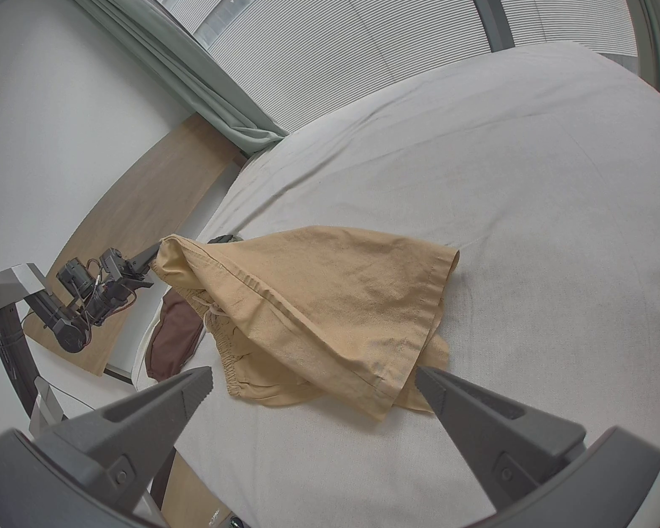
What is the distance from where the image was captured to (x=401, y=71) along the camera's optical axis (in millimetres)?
843

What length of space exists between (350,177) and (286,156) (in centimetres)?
55.8

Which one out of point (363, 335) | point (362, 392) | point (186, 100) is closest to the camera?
point (362, 392)

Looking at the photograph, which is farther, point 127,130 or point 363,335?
point 127,130

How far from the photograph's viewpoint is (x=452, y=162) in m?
0.359

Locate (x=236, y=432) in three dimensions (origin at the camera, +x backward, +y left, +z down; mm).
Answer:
(-284, 147, 278)

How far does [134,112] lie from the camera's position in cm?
76.2

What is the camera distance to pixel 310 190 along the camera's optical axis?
0.588 meters

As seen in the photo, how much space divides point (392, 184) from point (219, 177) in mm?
1255

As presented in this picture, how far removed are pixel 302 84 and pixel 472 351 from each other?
134.1cm

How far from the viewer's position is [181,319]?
0.502 m

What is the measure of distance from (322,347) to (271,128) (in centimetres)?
132.9

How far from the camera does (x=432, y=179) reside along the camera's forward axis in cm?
36.5

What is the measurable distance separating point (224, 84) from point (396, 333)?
1.404 m

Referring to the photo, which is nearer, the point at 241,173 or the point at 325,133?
the point at 325,133

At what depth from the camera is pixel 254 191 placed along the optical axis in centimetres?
84.8

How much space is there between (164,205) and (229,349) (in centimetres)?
94.8

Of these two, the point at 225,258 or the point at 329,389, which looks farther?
the point at 225,258

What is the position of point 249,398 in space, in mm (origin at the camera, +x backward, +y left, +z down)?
(-313, 130, 224)

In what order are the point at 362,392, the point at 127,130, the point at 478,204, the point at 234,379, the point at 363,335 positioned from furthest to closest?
1. the point at 127,130
2. the point at 234,379
3. the point at 478,204
4. the point at 363,335
5. the point at 362,392

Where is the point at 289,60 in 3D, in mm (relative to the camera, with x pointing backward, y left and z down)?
(-858, 188, -1055)

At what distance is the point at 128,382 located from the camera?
0.627 metres

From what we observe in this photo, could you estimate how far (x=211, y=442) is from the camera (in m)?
0.294
